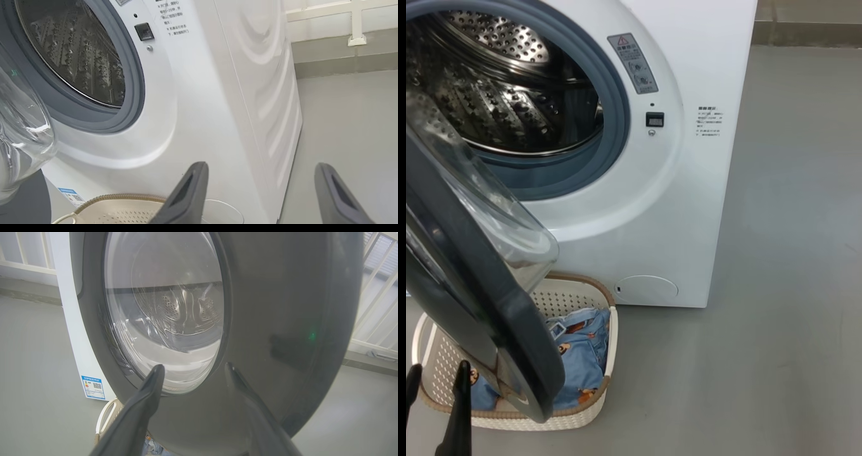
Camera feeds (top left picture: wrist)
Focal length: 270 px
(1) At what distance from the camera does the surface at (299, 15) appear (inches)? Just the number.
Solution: 41.9
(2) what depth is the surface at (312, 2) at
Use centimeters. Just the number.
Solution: 104.5
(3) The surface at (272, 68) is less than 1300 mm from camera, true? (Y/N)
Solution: Y
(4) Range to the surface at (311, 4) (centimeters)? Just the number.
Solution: 105.2
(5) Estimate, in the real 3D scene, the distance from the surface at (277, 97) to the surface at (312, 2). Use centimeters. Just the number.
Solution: 68.1
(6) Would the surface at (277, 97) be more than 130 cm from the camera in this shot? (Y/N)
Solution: N
